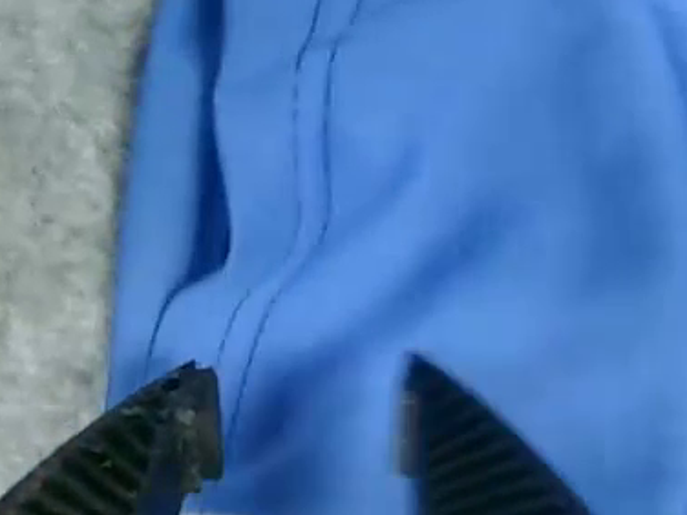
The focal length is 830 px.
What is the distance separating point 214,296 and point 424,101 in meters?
0.05

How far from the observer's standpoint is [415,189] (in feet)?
0.43

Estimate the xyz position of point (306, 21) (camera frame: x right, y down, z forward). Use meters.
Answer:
(-0.005, -0.034, 0.120)

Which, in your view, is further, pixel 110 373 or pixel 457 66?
pixel 110 373

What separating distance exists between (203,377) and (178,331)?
12 mm

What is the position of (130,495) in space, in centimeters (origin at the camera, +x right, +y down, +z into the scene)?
(-2.6, 2.9, 10.0)

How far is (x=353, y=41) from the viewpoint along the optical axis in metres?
0.12

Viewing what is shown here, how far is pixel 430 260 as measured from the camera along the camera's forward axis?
0.14 meters

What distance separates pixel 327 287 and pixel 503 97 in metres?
0.04

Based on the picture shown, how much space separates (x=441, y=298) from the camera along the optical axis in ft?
0.45

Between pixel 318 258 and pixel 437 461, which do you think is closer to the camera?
pixel 437 461

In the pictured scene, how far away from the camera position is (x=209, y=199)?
0.426 ft

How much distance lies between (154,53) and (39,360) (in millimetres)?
63

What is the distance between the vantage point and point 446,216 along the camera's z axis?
0.13 metres

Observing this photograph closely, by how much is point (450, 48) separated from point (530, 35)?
0.45 inches

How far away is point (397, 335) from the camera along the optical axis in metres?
0.14

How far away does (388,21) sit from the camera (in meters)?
0.12

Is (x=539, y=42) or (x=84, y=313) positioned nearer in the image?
(x=539, y=42)

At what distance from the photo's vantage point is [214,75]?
123 millimetres

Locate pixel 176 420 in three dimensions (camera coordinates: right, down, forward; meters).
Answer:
(-0.024, 0.024, 0.117)

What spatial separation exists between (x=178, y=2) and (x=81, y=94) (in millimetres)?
22
